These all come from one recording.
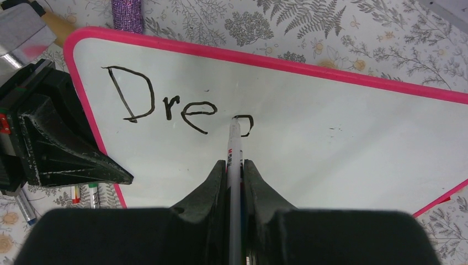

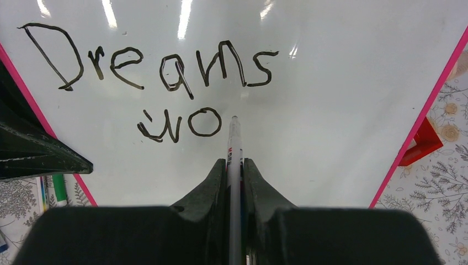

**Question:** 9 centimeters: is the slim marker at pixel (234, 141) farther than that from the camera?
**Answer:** yep

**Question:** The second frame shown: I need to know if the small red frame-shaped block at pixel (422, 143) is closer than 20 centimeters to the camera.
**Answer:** nope

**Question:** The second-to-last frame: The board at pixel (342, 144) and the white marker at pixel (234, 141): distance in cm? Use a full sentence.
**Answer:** A straight line from the board at pixel (342, 144) to the white marker at pixel (234, 141) would be 10.6 centimeters long.

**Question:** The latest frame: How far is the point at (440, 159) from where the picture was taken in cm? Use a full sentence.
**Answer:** Seen from the camera, the point at (440, 159) lies at a depth of 36.5 centimeters.

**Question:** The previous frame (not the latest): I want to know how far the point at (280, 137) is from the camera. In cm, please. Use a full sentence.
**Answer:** The range from the camera to the point at (280, 137) is 19.9 centimeters.

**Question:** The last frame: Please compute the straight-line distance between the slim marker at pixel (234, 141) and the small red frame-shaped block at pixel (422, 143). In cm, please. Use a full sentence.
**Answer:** The slim marker at pixel (234, 141) and the small red frame-shaped block at pixel (422, 143) sit about 34.4 centimeters from each other.

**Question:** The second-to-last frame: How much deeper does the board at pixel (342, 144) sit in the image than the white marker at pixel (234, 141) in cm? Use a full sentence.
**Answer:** The difference in camera distance, the board at pixel (342, 144) minus the white marker at pixel (234, 141), is 5.5 centimeters.

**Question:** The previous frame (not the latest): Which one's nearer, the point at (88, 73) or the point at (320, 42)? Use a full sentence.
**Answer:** Between the point at (88, 73) and the point at (320, 42), the lens is nearest to the point at (88, 73).

